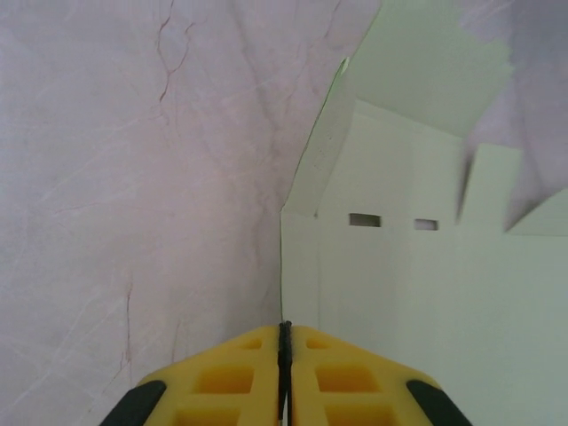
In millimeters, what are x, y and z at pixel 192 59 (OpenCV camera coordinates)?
(-34, -60, 135)

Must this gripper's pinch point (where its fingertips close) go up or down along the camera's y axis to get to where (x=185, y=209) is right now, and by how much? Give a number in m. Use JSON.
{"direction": "up", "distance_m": 0.037}

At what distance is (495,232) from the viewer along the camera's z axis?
198 millimetres

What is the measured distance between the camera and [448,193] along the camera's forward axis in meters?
0.185

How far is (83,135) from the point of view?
11.7 centimetres

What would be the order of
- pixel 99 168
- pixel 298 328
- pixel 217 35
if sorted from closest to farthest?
pixel 298 328
pixel 99 168
pixel 217 35

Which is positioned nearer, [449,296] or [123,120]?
[123,120]

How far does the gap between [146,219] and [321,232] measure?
2.81 inches

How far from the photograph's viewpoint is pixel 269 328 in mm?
86

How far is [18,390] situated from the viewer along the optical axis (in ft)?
0.341

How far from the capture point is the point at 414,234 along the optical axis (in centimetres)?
17.1

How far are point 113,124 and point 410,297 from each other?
0.480 ft

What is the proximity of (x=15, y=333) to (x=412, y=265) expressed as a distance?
158 millimetres

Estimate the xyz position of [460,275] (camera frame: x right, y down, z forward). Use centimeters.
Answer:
(9.4, 3.2, 18.1)

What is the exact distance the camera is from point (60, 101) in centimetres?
11.5

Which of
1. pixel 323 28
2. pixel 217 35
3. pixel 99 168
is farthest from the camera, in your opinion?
pixel 323 28

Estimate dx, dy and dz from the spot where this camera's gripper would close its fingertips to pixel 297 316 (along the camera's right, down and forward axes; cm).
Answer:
(0.6, 0.6, 4.9)

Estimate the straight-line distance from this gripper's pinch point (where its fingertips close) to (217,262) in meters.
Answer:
0.050

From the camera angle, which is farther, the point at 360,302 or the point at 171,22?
the point at 360,302

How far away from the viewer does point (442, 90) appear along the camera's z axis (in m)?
0.172

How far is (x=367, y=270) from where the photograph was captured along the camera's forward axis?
15.7 cm

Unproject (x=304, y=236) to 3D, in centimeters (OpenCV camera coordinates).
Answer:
(1.1, 0.9, 14.8)

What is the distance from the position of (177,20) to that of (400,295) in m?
0.151

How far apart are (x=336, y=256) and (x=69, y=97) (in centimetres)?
11.8

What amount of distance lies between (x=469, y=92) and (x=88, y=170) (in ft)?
0.590

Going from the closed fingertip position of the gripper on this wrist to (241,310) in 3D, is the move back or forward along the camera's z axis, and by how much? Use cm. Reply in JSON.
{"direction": "forward", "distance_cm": 4.2}
